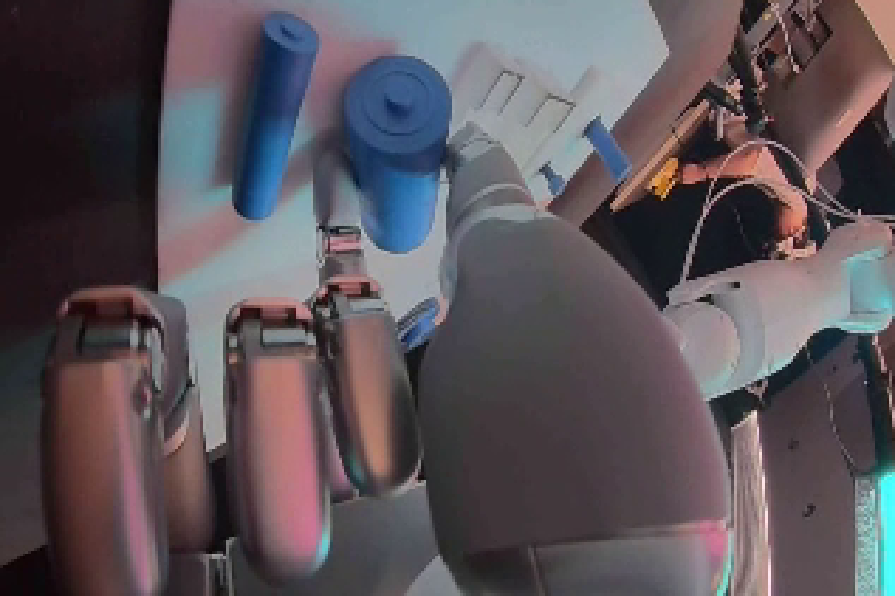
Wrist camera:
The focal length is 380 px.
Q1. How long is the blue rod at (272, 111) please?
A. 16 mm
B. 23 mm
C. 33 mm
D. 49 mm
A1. D

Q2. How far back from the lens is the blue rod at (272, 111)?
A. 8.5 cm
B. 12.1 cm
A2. A

